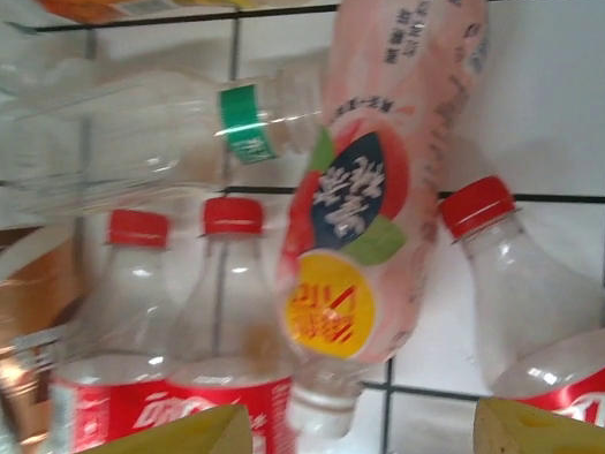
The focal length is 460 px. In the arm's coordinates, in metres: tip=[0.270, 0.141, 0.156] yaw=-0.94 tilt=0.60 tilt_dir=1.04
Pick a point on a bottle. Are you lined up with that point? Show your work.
Bottle: at (228, 350)
Going straight down, the gripper lands at: (431, 347)
Error right in the picture ≈ -0.092 m
Error up in the picture ≈ 0.001 m
Picture right, in the arm's axes = (cos(yaw), sin(yaw)) = (cos(-0.94), sin(-0.94)) = (0.590, -0.808)
Picture up, in the arm's axes = (-sin(yaw), cos(yaw)) = (0.808, 0.590)
Move = error right · picture right + error up · picture up = -0.092 · (0.590, -0.808) + 0.001 · (0.808, 0.590) = (-0.053, 0.075) m
New position = tip + move = (0.270, 0.141) + (-0.053, 0.075) = (0.217, 0.216) m
Distance to move = √((-0.053)² + 0.075²) = 0.092 m
Lined up (within 0.02 m)? 0.092 ≥ 0.02, so no
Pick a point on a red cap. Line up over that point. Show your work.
Red cap: at (484, 201)
Going straight down, the gripper lands at: (431, 347)
Error right in the picture ≈ 0.027 m
Error up in the picture ≈ 0.063 m
Picture right, in the arm's axes = (cos(yaw), sin(yaw)) = (cos(-0.94), sin(-0.94)) = (0.590, -0.808)
Picture up, in the arm's axes = (-sin(yaw), cos(yaw)) = (0.808, 0.590)
Move = error right · picture right + error up · picture up = 0.027 · (0.590, -0.808) + 0.063 · (0.808, 0.590) = (0.067, 0.015) m
New position = tip + move = (0.270, 0.141) + (0.067, 0.015) = (0.337, 0.156) m
Distance to move = √(0.067² + 0.015²) = 0.069 m
Lined up before the move (within 0.02 m)? 0.069 ≥ 0.02, so no
